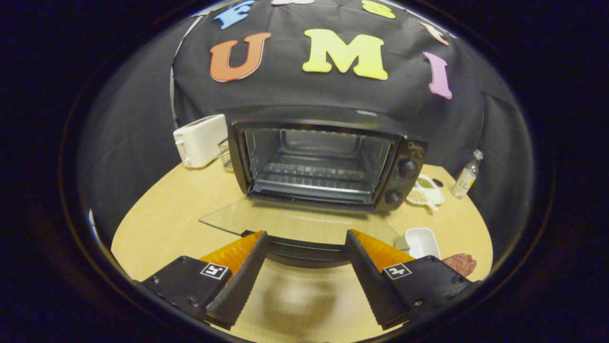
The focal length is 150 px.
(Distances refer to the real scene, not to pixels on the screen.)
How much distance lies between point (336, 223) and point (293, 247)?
6.68 inches

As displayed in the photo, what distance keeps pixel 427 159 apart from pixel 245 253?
87.3cm

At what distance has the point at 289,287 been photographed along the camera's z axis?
0.546 ft

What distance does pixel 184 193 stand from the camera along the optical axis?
336mm

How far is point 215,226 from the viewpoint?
25.9 cm

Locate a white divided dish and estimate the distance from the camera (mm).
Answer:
[425, 190], 352 mm

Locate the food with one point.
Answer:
(460, 263)

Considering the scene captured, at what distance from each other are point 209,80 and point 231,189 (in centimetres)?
65.2

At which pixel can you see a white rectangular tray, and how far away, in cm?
[422,242], 20.9 cm

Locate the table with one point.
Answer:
[162, 224]

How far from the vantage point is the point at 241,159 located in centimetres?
26.6

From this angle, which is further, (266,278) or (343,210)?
(343,210)

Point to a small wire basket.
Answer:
(225, 155)

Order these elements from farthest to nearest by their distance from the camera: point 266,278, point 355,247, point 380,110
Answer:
point 380,110 > point 266,278 > point 355,247

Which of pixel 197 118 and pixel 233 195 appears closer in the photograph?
pixel 233 195

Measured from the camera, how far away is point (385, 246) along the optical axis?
10.2 cm

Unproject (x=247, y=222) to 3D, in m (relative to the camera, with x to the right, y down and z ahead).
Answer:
(-0.125, 0.113, 0.281)

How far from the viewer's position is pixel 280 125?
8.77 inches

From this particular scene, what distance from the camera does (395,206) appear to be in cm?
27.0

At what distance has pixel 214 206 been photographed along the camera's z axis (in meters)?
0.31

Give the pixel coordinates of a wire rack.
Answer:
[314, 174]

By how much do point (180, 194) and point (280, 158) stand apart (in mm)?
340

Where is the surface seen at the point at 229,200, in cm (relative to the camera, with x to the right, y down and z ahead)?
(-19.5, 7.3, 33.3)
